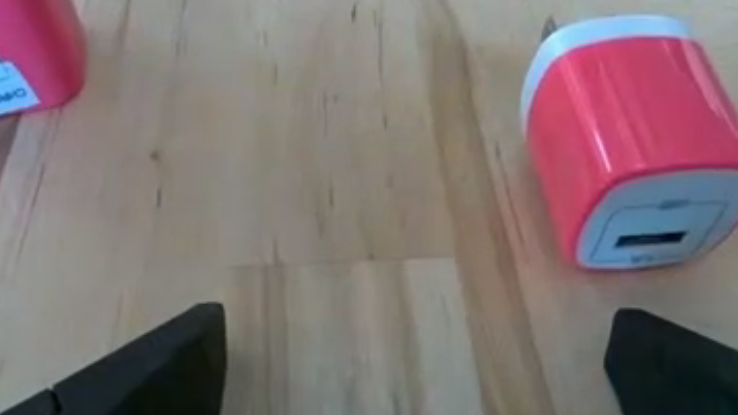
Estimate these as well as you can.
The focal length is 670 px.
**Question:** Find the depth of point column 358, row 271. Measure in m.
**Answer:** ~0.115 m

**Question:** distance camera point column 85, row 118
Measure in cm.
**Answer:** ~13.5 cm

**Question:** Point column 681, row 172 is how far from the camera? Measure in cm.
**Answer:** ~9.3 cm

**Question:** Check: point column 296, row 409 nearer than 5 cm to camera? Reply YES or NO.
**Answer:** NO

